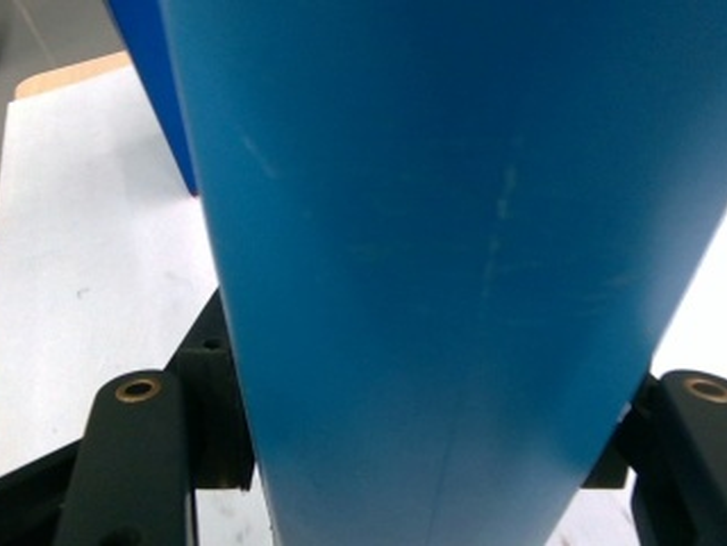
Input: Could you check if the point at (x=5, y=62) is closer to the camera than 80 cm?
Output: No
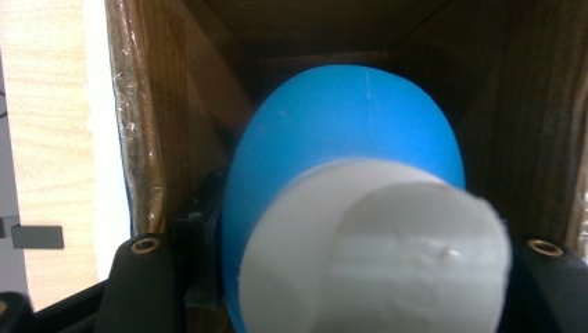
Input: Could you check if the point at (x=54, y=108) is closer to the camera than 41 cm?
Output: Yes
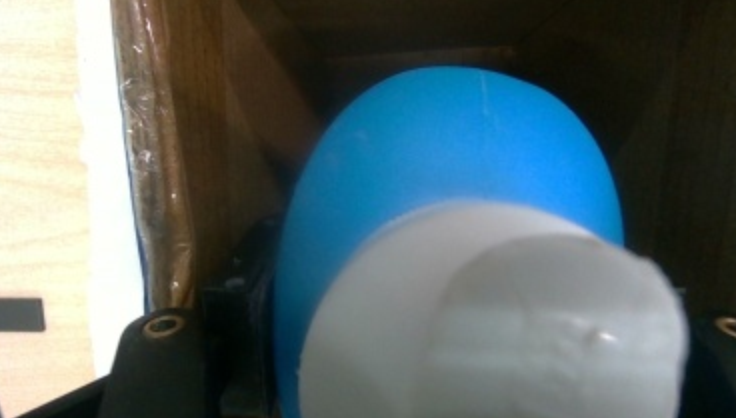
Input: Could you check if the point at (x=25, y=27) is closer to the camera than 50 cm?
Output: Yes
